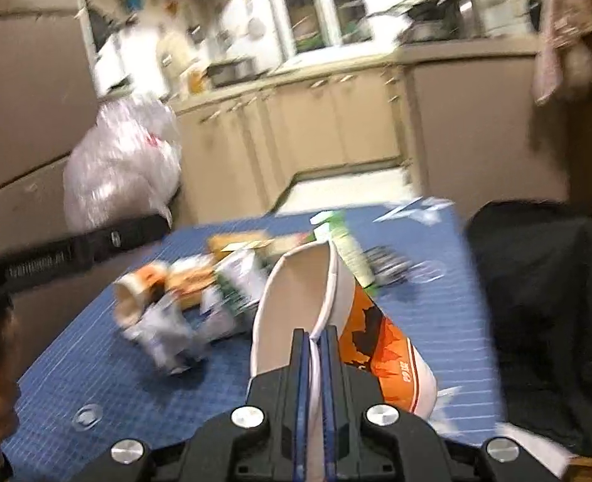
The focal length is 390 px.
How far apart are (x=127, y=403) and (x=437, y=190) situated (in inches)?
43.02

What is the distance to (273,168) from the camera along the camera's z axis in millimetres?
2380

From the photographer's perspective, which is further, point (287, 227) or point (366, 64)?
point (366, 64)

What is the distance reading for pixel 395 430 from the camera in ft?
0.233

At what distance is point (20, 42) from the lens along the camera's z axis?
22.66 inches

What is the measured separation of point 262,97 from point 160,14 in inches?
37.61

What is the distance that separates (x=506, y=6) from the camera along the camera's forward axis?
4.146ft

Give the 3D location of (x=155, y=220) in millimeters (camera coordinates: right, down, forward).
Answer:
(-77, -11, 202)

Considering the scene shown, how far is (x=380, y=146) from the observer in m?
2.660

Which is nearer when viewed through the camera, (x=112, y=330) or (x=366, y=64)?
(x=112, y=330)

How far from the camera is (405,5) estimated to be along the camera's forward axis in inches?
60.63

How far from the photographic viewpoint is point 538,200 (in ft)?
3.488

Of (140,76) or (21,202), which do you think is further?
(140,76)

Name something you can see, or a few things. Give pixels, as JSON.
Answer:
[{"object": "paper cup", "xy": [312, 310]}]

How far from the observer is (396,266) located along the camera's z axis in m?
0.449

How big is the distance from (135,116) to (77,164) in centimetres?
4.7

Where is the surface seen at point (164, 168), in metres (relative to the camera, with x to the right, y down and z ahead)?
(-0.075, -0.041, 0.209)

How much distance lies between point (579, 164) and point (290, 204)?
1.769 meters
